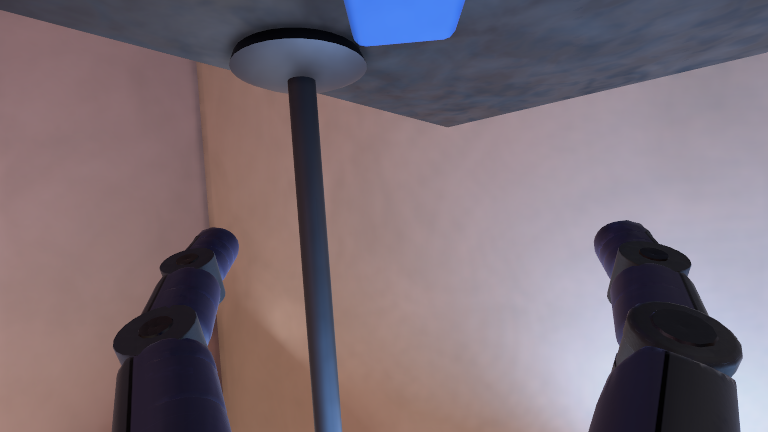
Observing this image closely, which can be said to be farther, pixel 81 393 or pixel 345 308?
pixel 81 393

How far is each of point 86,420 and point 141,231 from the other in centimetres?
70.8

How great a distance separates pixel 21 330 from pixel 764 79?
197.2cm

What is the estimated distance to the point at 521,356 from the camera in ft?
2.544

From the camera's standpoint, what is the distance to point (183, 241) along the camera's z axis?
1.593m

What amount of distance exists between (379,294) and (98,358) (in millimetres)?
1147

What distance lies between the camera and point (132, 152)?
1.461 metres

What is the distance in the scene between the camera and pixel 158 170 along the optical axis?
1.531m

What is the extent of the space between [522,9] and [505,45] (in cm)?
4.8

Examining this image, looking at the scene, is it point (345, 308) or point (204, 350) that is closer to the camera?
point (204, 350)

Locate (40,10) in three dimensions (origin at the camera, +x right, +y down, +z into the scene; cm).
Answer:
(-17.4, -10.4, 18.2)

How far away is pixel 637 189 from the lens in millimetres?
628

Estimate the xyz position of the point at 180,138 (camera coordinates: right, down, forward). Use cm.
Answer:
(-90.9, -34.6, 160.4)

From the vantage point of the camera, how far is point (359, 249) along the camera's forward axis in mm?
1068

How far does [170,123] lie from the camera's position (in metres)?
1.576

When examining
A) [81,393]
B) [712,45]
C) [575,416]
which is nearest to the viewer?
[712,45]

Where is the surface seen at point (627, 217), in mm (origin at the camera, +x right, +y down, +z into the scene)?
(434, 3, 639)

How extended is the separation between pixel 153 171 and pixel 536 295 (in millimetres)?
1543

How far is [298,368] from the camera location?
1.298m

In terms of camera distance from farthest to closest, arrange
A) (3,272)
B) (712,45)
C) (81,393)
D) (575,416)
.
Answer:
(81,393), (3,272), (575,416), (712,45)

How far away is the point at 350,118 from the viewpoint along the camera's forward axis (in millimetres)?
1060

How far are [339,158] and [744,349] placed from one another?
3.152 ft
